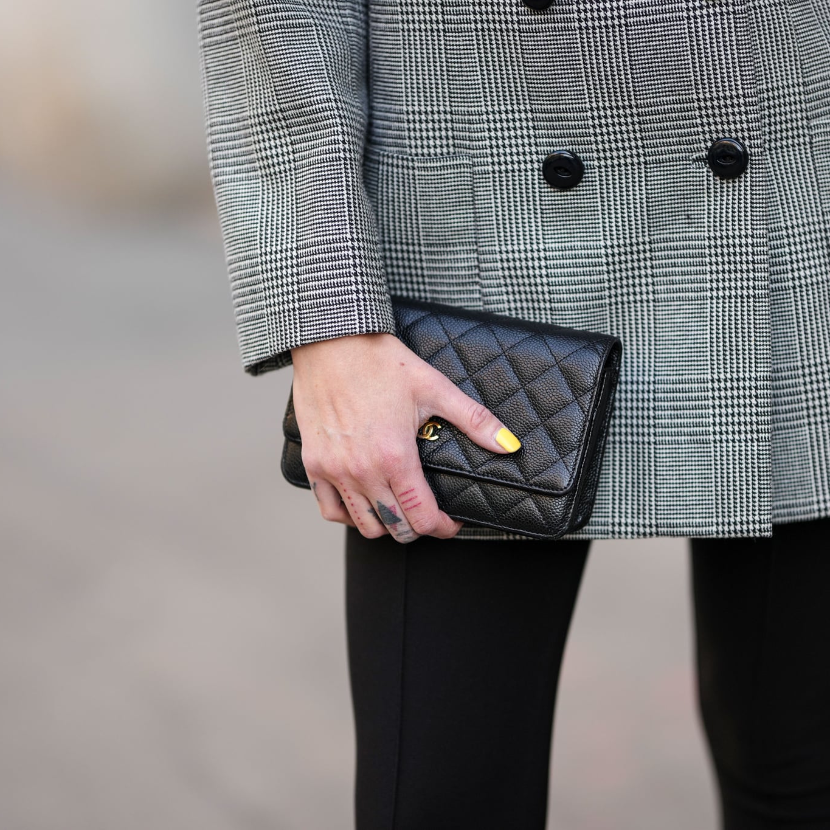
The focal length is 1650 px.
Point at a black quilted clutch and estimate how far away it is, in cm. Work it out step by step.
Location: (523, 399)
Endpoints: (292, 399), (601, 449)
Apparent span = √((601 − 292)² + (449 − 399)²) = 313 px
Physical span ≈ 18.7 cm
Depth = focal length × physical span ÷ apparent span = 1650 × 18.7 ÷ 313 = 98.6 cm
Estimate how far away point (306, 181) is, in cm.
98.8
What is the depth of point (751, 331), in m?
1.039
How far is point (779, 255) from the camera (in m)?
1.040
